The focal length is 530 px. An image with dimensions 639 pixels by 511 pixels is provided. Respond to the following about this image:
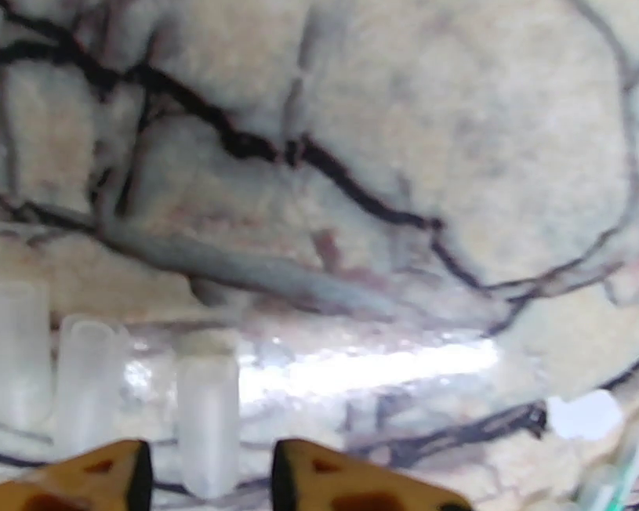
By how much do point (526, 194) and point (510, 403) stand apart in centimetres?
6.4

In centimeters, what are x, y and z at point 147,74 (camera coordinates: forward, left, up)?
(9.9, 3.5, 3.7)

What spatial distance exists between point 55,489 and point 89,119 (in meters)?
0.074

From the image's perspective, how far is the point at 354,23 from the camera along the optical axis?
0.343ft

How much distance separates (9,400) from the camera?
4.51 inches

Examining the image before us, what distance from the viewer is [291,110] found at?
108 millimetres

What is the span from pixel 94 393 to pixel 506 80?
127mm

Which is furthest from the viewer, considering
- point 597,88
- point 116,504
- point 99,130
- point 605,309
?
point 605,309

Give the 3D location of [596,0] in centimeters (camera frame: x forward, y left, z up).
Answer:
(11.5, -8.2, 6.6)

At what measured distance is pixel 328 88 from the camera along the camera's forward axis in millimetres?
108

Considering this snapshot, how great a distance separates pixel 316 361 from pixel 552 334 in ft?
0.241

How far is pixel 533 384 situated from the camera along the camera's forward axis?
0.149 m

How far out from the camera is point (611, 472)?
0.177 meters

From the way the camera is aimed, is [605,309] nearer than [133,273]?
No

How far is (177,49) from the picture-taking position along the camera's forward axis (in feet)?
0.323

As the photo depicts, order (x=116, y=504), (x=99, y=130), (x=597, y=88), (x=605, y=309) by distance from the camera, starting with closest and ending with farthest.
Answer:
1. (x=116, y=504)
2. (x=99, y=130)
3. (x=597, y=88)
4. (x=605, y=309)

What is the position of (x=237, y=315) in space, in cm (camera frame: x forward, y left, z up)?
(12.0, 1.9, -1.4)

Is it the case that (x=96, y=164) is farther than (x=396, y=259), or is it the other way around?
(x=396, y=259)

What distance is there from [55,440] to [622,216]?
0.573 ft

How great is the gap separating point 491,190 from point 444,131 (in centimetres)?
2.0

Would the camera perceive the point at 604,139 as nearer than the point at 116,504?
No

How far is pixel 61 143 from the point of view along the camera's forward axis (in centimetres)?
9.9

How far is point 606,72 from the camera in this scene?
122mm
